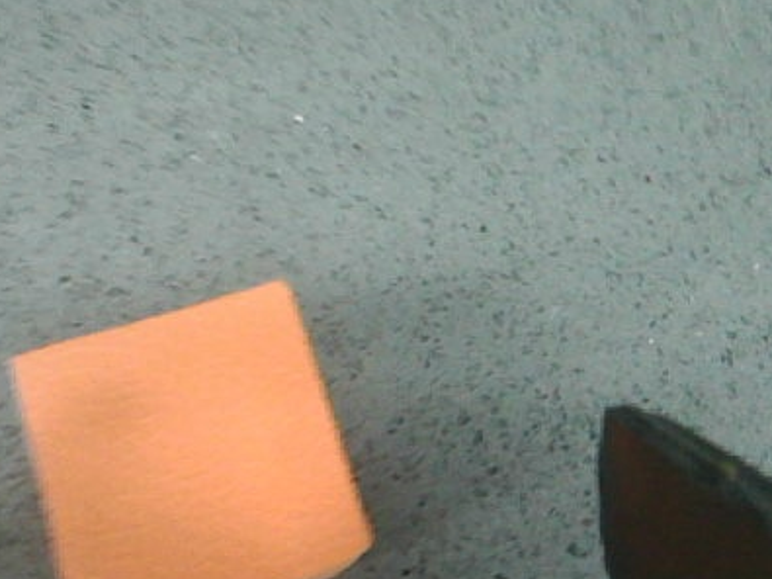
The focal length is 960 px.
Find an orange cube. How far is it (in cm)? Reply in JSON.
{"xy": [200, 495], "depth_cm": 17.2}
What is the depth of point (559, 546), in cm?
24.2
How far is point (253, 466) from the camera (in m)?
0.17
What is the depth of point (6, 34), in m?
0.28
